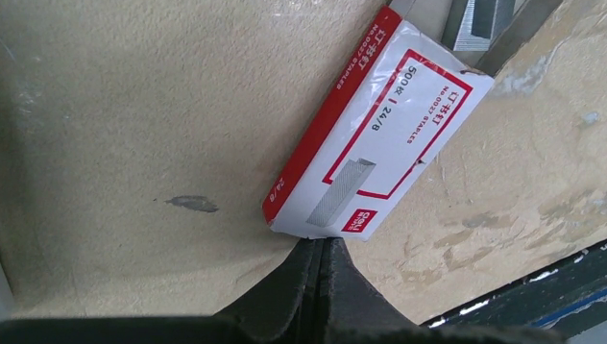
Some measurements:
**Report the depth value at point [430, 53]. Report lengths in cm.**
9.9cm

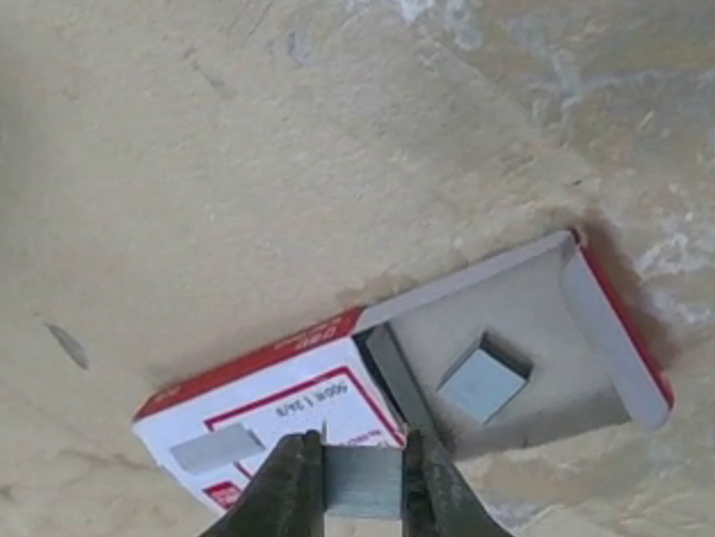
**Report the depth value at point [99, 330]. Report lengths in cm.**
24.1cm

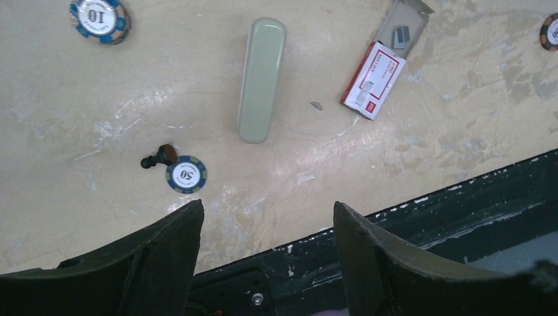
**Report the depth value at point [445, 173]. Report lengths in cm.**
33.8cm

